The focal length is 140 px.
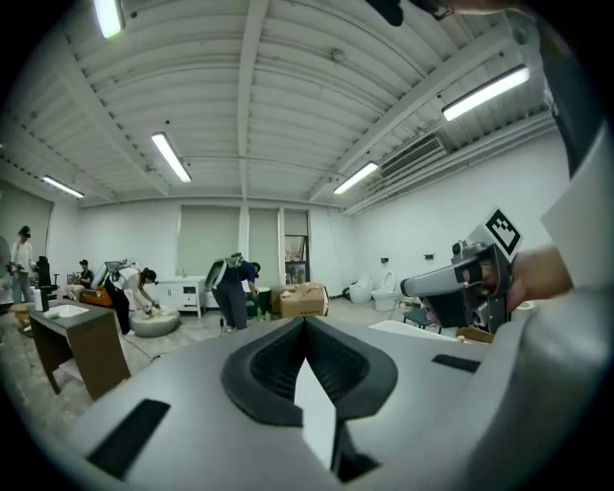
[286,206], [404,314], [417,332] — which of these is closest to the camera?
[417,332]

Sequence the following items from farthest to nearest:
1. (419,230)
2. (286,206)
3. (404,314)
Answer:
(286,206)
(419,230)
(404,314)

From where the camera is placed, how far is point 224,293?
184.1 cm

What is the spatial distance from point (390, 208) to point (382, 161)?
1.326 meters

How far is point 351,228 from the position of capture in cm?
435.1

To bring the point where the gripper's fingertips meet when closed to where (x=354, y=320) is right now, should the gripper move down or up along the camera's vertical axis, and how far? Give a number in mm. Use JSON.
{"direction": "down", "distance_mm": 1315}

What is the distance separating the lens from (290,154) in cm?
219.6

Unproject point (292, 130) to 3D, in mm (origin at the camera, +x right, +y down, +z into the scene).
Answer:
(-143, -1613, 1687)

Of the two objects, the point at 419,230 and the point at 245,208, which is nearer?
the point at 419,230

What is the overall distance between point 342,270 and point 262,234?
2.456 m

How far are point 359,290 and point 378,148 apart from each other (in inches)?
118.37

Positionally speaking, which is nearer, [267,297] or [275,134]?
[275,134]

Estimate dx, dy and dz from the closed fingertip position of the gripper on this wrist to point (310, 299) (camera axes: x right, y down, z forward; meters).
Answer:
(0.127, 0.861, 2.274)

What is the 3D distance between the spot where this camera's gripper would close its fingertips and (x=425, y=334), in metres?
1.208

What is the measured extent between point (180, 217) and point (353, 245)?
478.9 centimetres

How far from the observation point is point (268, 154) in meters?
2.155

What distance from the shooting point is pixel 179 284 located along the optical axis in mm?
2270

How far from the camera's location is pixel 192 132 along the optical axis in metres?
1.389

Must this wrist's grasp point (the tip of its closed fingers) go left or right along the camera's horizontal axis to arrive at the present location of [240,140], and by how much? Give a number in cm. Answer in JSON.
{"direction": "left", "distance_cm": 82.4}

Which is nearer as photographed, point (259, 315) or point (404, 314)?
point (404, 314)

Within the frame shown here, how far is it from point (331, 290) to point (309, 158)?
10.817 feet

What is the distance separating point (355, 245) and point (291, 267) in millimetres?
2095

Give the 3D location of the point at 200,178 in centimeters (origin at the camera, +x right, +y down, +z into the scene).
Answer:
(-211.1, -141.4, 247.8)

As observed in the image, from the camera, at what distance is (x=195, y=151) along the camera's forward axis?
1.739 meters

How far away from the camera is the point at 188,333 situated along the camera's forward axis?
1.695 m

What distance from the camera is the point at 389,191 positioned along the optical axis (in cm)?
270.4

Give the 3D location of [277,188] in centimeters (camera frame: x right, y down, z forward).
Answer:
(-60.2, -141.8, 333.9)
